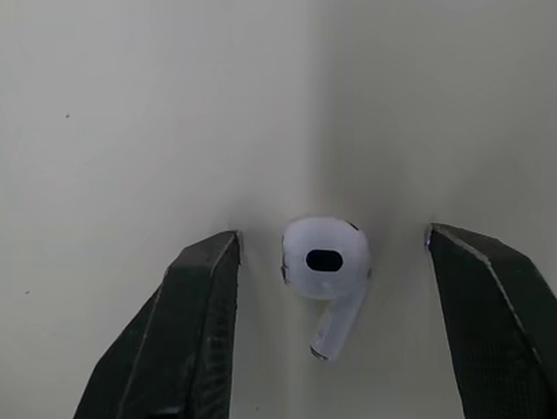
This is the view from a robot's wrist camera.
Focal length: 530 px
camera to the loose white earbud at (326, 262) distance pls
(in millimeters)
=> About 105mm
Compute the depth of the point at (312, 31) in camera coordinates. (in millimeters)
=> About 94mm
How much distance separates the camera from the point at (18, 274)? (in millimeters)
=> About 115mm
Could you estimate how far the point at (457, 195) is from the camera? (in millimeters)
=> About 103mm
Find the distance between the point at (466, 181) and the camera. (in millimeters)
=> About 102mm
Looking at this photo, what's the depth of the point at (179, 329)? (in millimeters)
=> About 70mm
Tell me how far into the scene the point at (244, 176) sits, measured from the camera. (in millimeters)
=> About 103mm
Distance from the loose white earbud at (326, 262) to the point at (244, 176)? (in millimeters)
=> About 23mm
